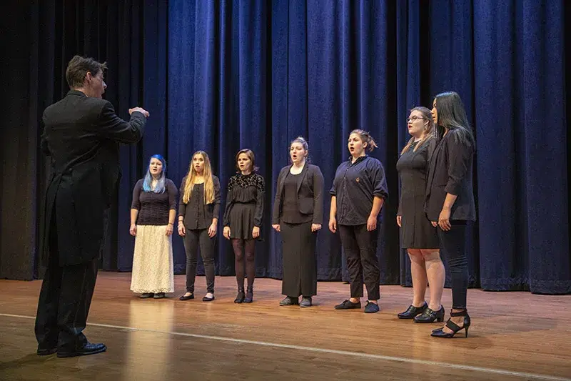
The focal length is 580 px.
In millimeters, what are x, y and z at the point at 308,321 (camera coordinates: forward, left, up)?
(3904, -157, -885)

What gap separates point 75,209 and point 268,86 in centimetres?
482

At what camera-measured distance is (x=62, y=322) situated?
271 centimetres

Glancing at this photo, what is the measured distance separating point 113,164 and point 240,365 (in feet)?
3.84

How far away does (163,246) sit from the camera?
5383mm

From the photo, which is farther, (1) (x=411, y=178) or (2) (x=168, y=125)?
(2) (x=168, y=125)

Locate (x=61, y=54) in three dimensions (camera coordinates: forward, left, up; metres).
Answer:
(7.73, 3.01, 1.82)

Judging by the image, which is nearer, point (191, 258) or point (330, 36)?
point (191, 258)

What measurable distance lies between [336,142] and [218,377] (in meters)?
4.51

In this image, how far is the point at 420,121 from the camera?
4004 millimetres

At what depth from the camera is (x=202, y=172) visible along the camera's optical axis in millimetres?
5266

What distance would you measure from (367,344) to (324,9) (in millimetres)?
4671

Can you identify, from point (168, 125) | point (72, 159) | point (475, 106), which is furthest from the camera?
point (168, 125)

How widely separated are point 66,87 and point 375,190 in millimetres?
5190

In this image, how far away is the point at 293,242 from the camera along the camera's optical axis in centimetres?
475

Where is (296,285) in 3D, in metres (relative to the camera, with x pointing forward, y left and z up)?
(4.71, -0.09, -0.78)

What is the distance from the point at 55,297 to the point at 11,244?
5004 millimetres

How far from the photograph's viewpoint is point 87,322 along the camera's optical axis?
12.6 ft

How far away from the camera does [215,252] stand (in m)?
7.38

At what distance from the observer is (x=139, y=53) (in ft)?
26.4

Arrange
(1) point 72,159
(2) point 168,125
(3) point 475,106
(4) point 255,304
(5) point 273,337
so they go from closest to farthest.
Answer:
(1) point 72,159
(5) point 273,337
(4) point 255,304
(3) point 475,106
(2) point 168,125

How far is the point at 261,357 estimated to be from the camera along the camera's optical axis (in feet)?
9.18
